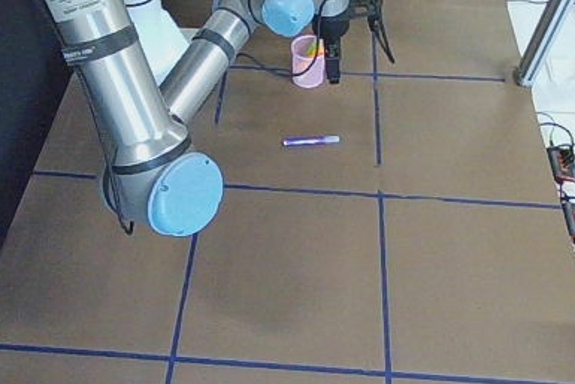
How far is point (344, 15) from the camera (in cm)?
101.9
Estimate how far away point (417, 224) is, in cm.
119.4
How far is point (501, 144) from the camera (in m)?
1.326
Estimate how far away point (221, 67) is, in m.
0.946
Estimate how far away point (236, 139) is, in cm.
133.2
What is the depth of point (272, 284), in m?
1.109
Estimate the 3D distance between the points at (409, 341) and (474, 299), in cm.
16.4
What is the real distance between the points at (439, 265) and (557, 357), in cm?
27.0
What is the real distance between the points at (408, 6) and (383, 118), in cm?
47.0
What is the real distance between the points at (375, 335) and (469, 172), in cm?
47.3
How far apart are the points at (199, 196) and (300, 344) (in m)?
0.424
